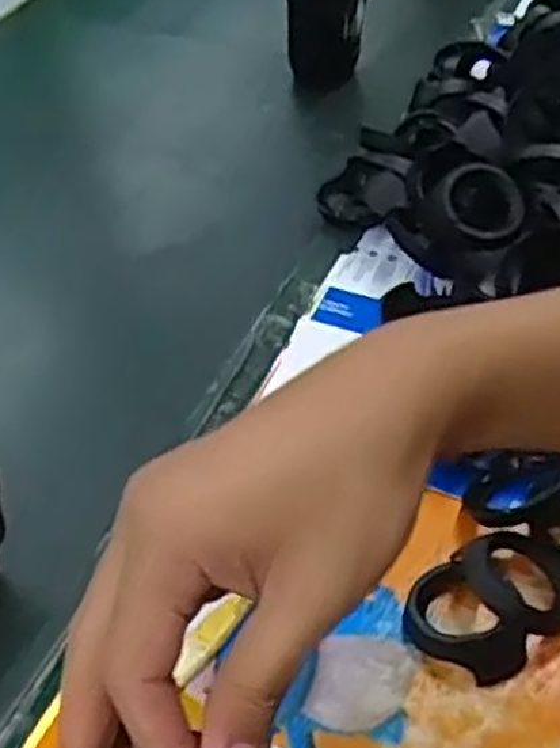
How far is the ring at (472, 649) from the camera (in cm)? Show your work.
Edge pixels: (415, 581), (514, 677)
Physical span ≈ 6.9 cm
Apparent span = √((514 − 415)² + (677 − 581)²) = 138 px
Focal length ≈ 990 px
Distance from the camera = focal length × physical span ÷ apparent span = 990 × 6.9 ÷ 138 = 49.5 cm
